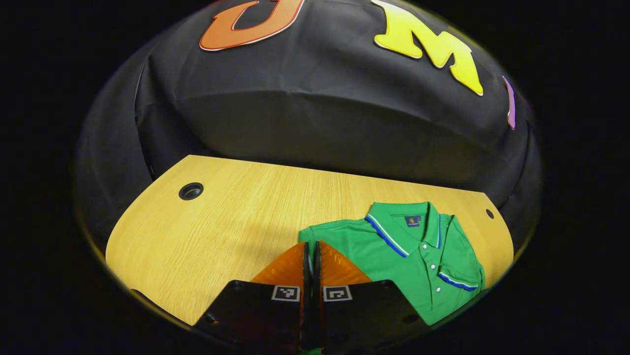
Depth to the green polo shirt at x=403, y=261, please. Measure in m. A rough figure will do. Around 0.16 metres.
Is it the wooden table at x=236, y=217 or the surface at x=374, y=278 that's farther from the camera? The wooden table at x=236, y=217 is further.
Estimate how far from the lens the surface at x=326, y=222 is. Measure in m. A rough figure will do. About 0.22 metres.
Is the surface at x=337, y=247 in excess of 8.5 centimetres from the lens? Yep.
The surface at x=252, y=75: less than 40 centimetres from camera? Yep.
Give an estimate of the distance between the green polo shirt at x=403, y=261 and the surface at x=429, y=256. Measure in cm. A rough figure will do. The distance is about 5 centimetres.
